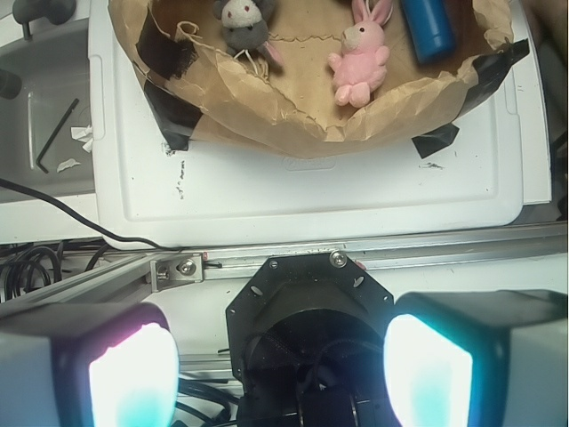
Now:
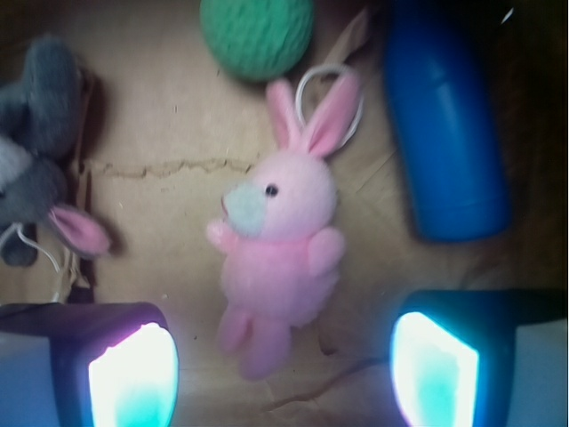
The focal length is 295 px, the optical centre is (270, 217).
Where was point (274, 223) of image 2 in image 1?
[362, 41]
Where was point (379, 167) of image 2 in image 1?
[400, 39]
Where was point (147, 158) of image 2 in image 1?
[295, 33]
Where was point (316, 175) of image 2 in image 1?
[377, 27]
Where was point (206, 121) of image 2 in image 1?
[322, 18]
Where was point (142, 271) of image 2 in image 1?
[291, 84]
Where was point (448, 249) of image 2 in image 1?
[433, 74]
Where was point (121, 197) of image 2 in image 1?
[282, 49]
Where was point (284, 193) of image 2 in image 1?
[366, 30]
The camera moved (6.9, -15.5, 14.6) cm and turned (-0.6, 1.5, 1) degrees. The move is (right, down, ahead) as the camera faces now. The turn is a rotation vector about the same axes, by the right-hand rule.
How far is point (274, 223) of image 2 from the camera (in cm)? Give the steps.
Match in image 1: (362, 41)
Lens distortion: too large to triangulate
Estimated depth ≈ 9.6 cm
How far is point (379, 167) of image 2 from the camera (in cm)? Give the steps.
Match in image 1: (400, 39)
Lens distortion: too large to triangulate
Estimated depth ≈ 12.4 cm
